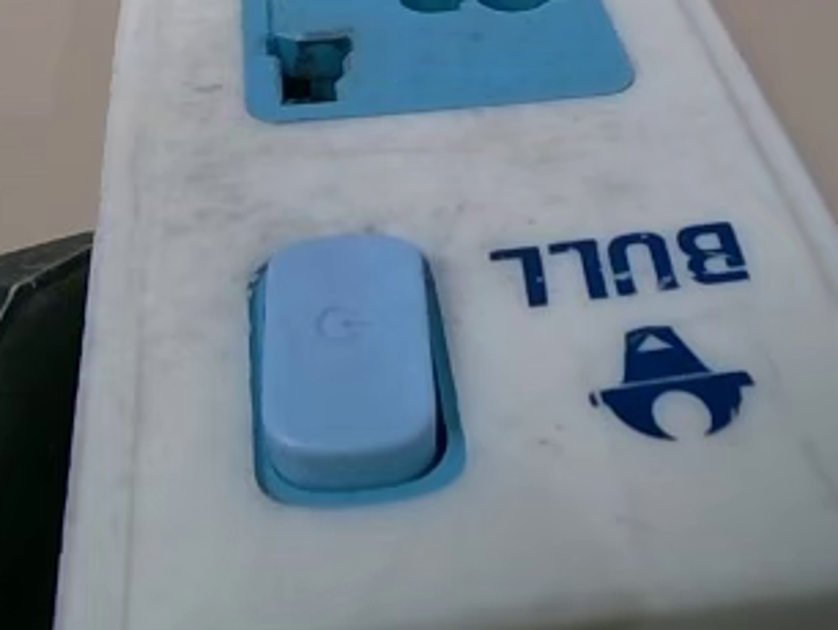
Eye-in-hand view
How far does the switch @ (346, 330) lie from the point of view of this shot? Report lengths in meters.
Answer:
about 0.067 m
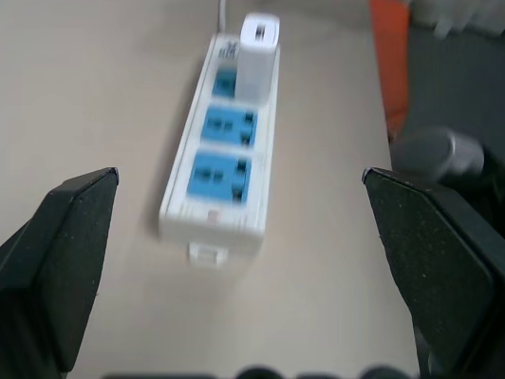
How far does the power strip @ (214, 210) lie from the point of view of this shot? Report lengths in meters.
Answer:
about 0.200 m
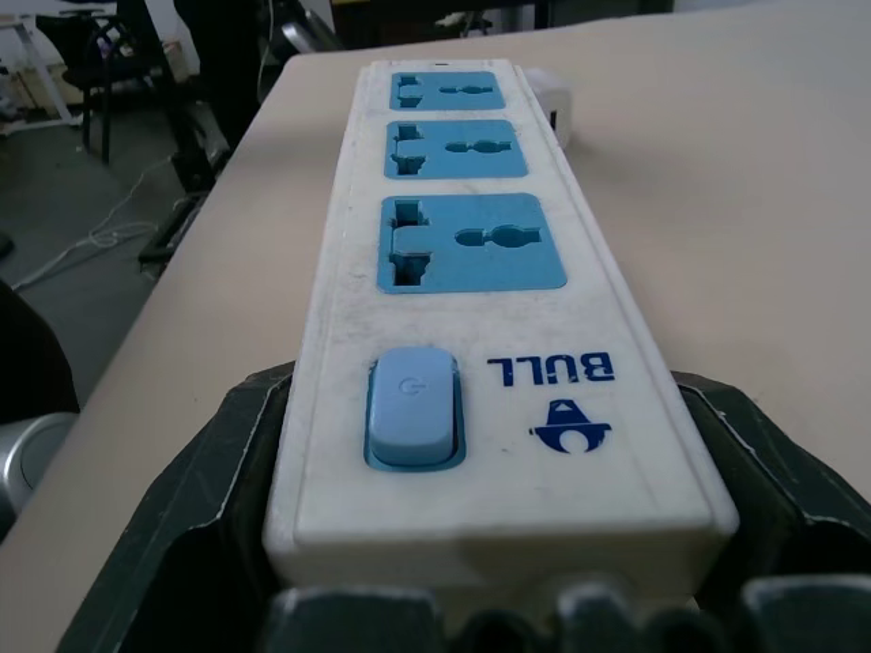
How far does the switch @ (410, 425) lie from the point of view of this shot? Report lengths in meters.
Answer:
about 0.064 m
